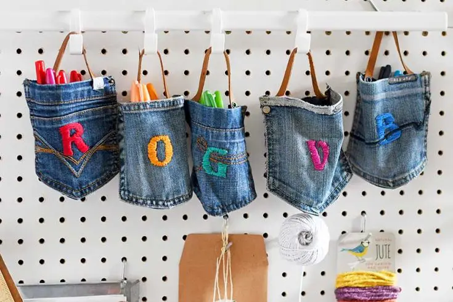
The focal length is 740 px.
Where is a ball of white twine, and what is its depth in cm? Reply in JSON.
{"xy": [304, 239], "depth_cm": 97.5}
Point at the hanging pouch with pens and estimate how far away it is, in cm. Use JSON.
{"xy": [219, 151], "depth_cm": 94.6}
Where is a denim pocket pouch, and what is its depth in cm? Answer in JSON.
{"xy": [305, 150], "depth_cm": 96.1}
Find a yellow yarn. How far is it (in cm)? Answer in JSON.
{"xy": [365, 279], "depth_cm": 102.7}
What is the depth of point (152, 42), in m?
0.934
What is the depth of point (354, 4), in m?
1.007
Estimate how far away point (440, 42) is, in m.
1.022
